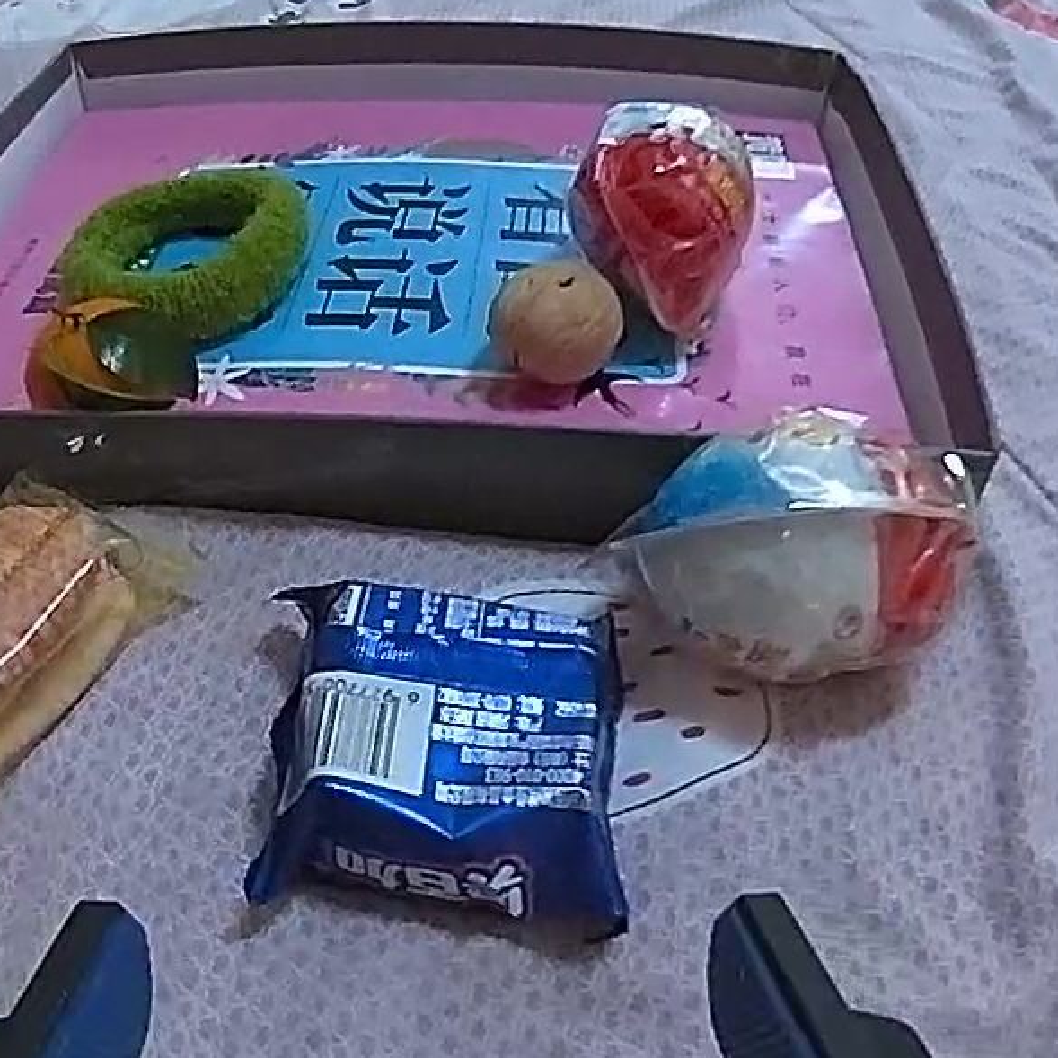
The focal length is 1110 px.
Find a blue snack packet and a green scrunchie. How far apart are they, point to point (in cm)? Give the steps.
Blue snack packet: at (442, 742), depth ≈ 17.9 cm
Green scrunchie: at (252, 207), depth ≈ 31.2 cm
Difference across the image ≈ 15.7 cm
Depth difference = 31.2 − 17.9 = 13.3 cm
Total distance = √(difference across the image² + depth difference²) = √(15.7² + 13.3²) = 20.6 cm
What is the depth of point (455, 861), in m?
0.17
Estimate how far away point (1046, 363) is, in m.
0.28
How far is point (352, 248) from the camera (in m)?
0.32
